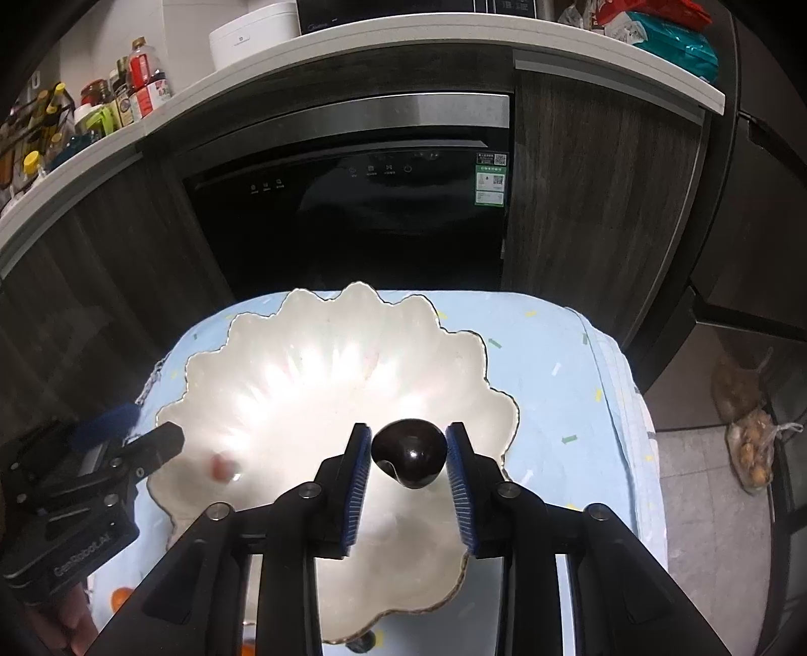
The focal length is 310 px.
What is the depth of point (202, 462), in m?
0.210
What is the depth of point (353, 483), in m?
0.078
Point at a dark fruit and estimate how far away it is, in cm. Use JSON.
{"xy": [410, 453], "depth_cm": 10.1}
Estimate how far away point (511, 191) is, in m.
0.388
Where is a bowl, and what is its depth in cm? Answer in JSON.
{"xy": [323, 364], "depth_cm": 28.4}
